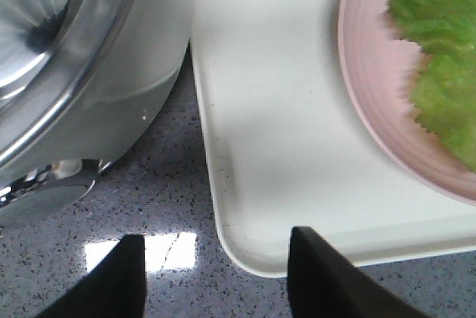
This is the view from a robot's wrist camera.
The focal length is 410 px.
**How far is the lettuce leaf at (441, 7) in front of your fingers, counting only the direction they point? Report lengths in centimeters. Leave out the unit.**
14.6

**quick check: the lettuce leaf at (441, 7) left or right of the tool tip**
right

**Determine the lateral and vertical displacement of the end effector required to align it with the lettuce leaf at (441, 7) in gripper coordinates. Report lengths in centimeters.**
right 13.1, then up 6.2

